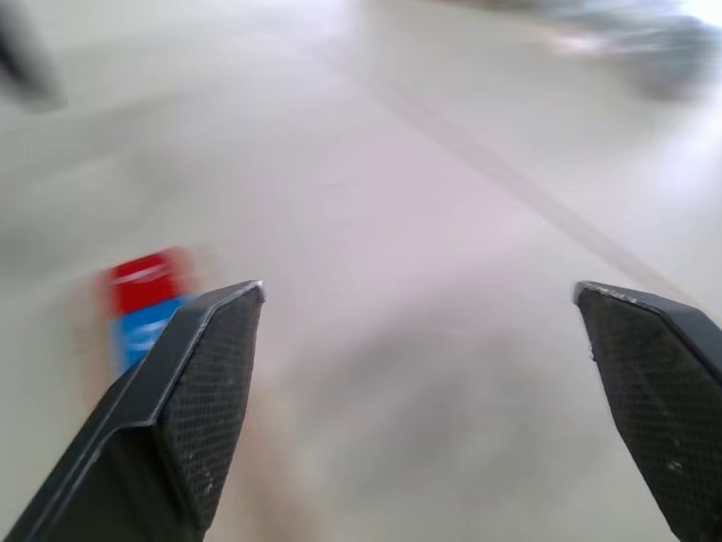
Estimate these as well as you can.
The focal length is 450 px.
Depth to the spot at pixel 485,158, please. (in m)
The spot at pixel 485,158 sits about 0.284 m away.

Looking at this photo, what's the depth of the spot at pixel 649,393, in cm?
Depth: 7.5 cm.

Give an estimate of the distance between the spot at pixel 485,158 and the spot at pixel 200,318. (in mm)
About 249 mm.

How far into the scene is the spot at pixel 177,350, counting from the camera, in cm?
Its depth is about 6.6 cm.

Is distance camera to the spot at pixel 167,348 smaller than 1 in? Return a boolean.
False

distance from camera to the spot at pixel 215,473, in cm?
That's 7.3 cm.

